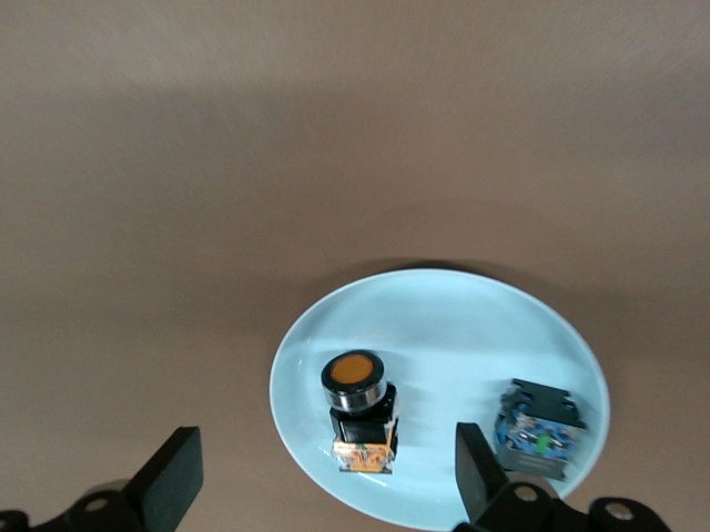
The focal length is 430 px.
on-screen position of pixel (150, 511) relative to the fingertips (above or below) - below
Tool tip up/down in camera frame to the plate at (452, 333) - up
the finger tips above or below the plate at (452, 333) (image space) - below
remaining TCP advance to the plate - 7.1 cm
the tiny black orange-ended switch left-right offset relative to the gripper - right by 1.2 cm
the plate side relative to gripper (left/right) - right
